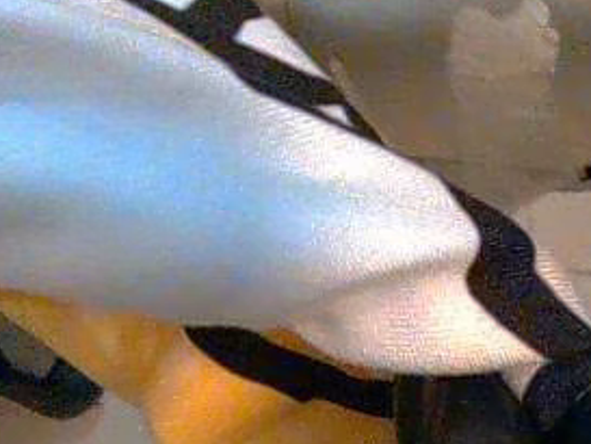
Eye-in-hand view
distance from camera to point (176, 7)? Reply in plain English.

As far as I can tell, point (176, 7) is 0.088 m from the camera.

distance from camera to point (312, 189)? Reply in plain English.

As far as I can tell, point (312, 189) is 0.073 m from the camera.

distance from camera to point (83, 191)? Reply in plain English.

As far as I can tell, point (83, 191) is 0.075 m from the camera.

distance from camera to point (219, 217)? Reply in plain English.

As far as I can tell, point (219, 217) is 0.072 m from the camera.

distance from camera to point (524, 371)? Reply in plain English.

As far as I can tell, point (524, 371) is 0.075 m from the camera.

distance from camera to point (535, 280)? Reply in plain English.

As far as I can tell, point (535, 280) is 0.077 m from the camera.

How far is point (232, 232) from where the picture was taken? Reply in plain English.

The camera is separated from point (232, 232) by 0.072 m.

